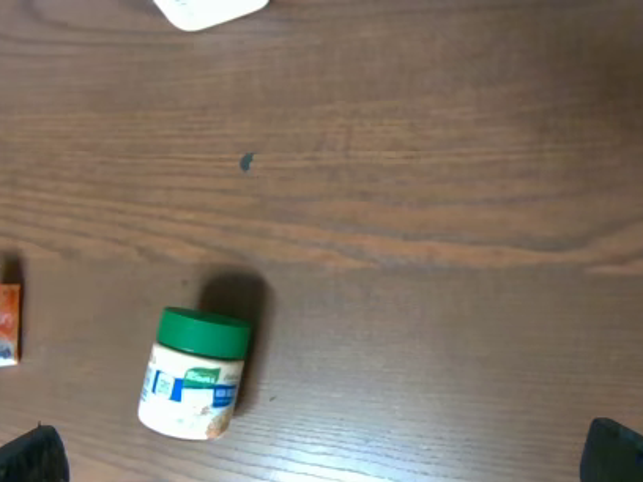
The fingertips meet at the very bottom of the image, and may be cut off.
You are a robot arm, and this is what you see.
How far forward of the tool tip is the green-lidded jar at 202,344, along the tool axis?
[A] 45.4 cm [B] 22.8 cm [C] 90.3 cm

[B] 22.8 cm

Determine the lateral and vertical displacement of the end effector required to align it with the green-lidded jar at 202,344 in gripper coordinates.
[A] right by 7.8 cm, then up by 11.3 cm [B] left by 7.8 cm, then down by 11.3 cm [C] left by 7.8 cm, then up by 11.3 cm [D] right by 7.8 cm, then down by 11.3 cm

[B] left by 7.8 cm, then down by 11.3 cm

